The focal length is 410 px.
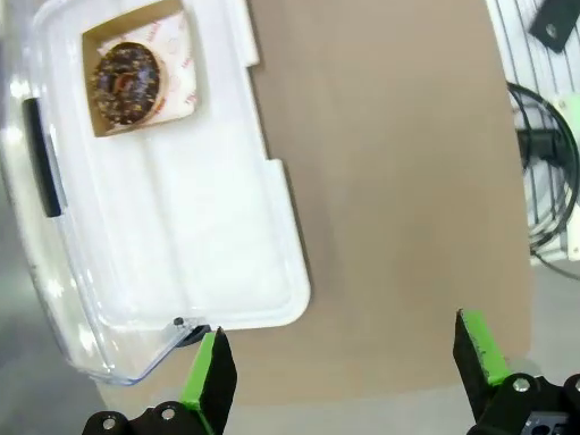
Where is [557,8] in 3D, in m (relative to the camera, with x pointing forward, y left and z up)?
(0.430, -0.369, 0.290)

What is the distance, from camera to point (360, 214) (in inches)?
16.94

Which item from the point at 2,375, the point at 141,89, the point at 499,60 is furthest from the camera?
the point at 2,375

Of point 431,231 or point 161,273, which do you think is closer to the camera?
point 431,231

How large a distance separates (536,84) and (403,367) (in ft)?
1.374

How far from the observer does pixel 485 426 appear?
78mm

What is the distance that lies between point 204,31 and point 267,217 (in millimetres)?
214

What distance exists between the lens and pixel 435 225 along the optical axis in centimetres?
41.7

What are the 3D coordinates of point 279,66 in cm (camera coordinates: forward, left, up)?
(41.0, 1.1, 15.8)

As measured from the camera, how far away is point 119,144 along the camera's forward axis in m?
0.466

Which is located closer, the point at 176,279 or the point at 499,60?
the point at 499,60

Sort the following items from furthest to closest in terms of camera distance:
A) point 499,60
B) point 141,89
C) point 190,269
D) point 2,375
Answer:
point 2,375, point 190,269, point 141,89, point 499,60

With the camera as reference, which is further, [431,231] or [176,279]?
[176,279]

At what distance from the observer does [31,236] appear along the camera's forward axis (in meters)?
0.307

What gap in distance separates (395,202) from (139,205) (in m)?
0.300

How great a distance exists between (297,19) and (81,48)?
25.7 cm

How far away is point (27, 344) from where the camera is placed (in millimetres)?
1886

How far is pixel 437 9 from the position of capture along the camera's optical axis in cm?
36.3

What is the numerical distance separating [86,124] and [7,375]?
97.50 inches

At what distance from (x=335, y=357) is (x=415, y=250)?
0.537 ft

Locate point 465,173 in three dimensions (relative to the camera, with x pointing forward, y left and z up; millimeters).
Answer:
(398, -182, 46)

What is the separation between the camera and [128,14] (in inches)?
15.56

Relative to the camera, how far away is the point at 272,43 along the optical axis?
405mm
